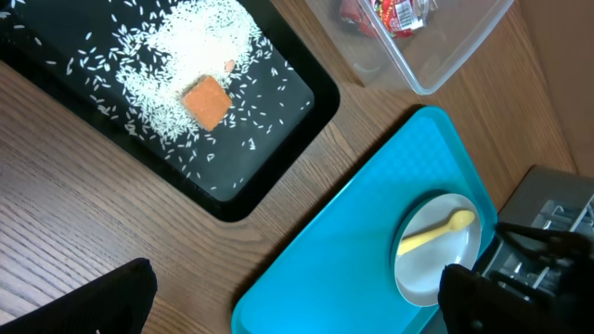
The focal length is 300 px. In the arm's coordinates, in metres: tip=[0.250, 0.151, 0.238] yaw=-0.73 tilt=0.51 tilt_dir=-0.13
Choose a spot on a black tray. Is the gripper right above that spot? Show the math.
Black tray: pixel (229, 202)
Spot straight below the gripper: (199, 161)
Error right in the image: about 0.030 m
Error up in the image: about -0.048 m
Image right, in the arm's axes = (cos(yaw), sin(yaw)) = (cos(-0.73), sin(-0.73)) = (0.745, -0.667)
Image up, in the arm's axes = (-sin(yaw), cos(yaw)) = (0.667, 0.745)
Move = error right * image right + error up * image up = 0.030 * (0.745, -0.667) + (-0.048) * (0.667, 0.745) = (-0.010, -0.056) m
Target = tip + move = (0.250, 0.151) + (-0.010, -0.056) = (0.240, 0.095) m
Length of the move = sqrt((-0.010)^2 + (-0.056)^2) = 0.057 m
Lined up (within 0.02 m)? 0.057 >= 0.02, so no
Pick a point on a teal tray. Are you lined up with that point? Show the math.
Teal tray: pixel (325, 291)
Spot straight below the gripper: (199, 161)
Error right in the image: about 0.158 m
Error up in the image: about -0.191 m
Image right, in the arm's axes = (cos(yaw), sin(yaw)) = (cos(-0.73), sin(-0.73)) = (0.745, -0.667)
Image up, in the arm's axes = (-sin(yaw), cos(yaw)) = (0.667, 0.745)
Move = error right * image right + error up * image up = 0.158 * (0.745, -0.667) + (-0.191) * (0.667, 0.745) = (-0.010, -0.248) m
Target = tip + move = (0.250, 0.151) + (-0.010, -0.248) = (0.240, -0.097) m
Length of the move = sqrt((-0.010)^2 + (-0.248)^2) = 0.248 m
Lined up (within 0.02 m)? 0.248 >= 0.02, so no
